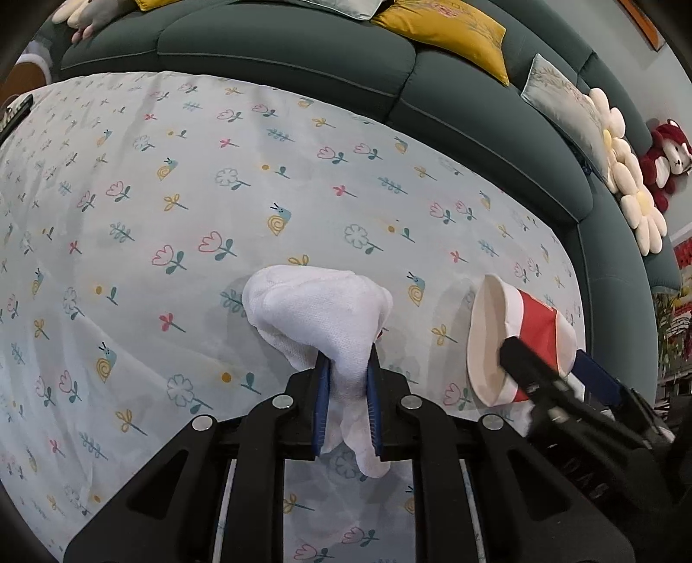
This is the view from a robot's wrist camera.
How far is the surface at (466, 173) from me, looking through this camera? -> 233 millimetres
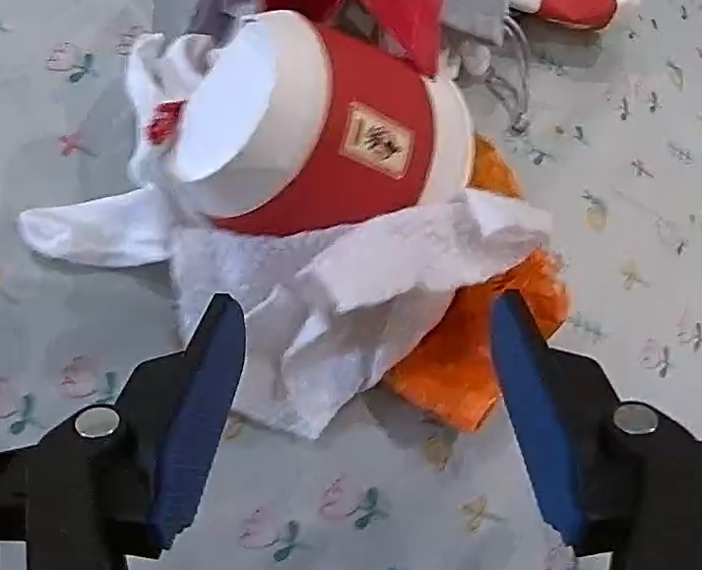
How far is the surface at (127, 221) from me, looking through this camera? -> 197 millimetres
